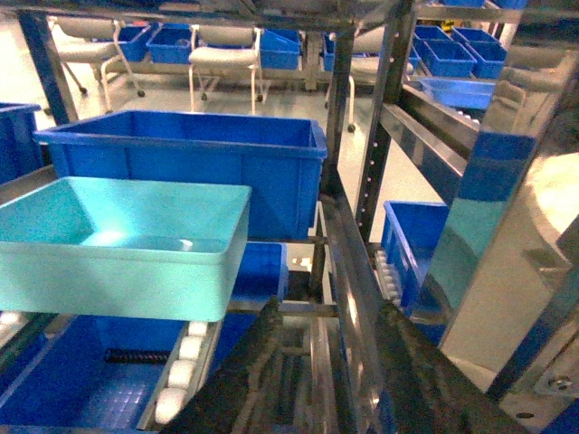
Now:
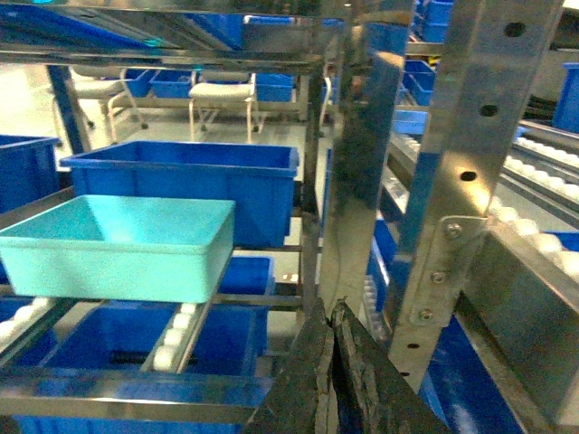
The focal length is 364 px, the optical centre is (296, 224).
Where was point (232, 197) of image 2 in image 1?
[248, 182]
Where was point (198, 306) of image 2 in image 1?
[210, 325]
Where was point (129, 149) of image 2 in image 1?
[122, 120]
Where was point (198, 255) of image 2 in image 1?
[211, 265]
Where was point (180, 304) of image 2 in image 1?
[188, 322]
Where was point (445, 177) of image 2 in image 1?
out of view
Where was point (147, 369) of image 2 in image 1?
[148, 422]
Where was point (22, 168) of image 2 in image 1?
out of view
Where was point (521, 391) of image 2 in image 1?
out of view
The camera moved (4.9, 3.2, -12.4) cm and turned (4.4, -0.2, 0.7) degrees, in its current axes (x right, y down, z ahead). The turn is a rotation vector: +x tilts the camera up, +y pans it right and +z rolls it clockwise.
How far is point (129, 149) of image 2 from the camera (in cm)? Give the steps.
Match in image 1: (122, 120)
Lens distortion: small
With the camera's turn undone = (122, 120) rotated by (-4.4, 0.2, -0.7) degrees = (126, 152)
Parallax in x = 126 - 129 = -3 px, too small to triangulate
Estimated depth ≈ 99.7 cm
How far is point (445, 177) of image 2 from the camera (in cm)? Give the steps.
Match in image 1: out of view, so can't triangulate
Estimated depth ≈ 27.4 cm
